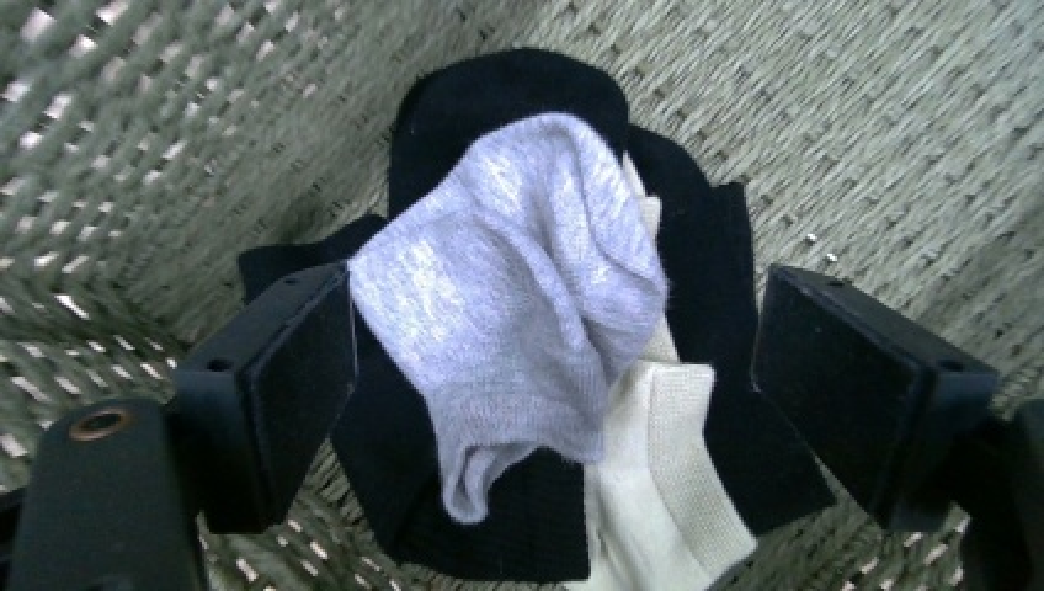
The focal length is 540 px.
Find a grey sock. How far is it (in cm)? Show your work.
Location: (508, 284)
Edges: (457, 167), (589, 461)
Size in pixels = sqrt((589 - 457)**2 + (461 - 167)**2) = 322 px
Physical size ~ 8.5 cm
Depth = focal length * physical size / size in pixels = 540 * 8.5 / 322 = 14.3 cm
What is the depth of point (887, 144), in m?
0.184
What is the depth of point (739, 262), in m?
0.173
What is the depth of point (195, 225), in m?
0.193
